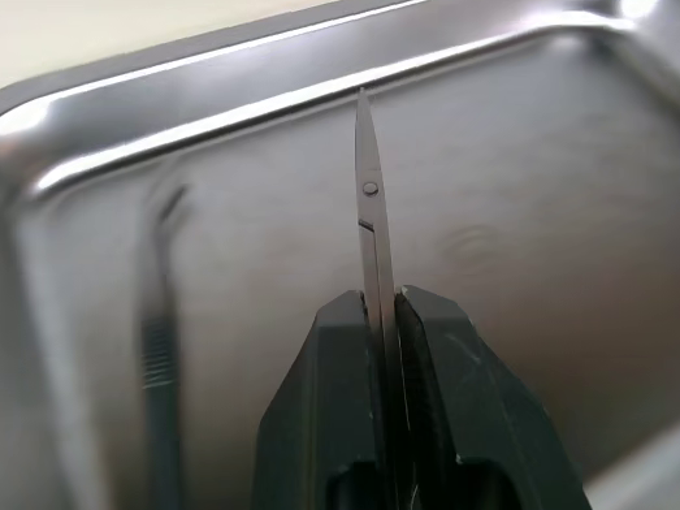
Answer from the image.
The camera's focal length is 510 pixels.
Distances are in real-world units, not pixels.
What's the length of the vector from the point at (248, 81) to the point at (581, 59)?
approximately 15.1 centimeters
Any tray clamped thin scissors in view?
yes
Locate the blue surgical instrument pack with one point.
blue surgical instrument pack not visible
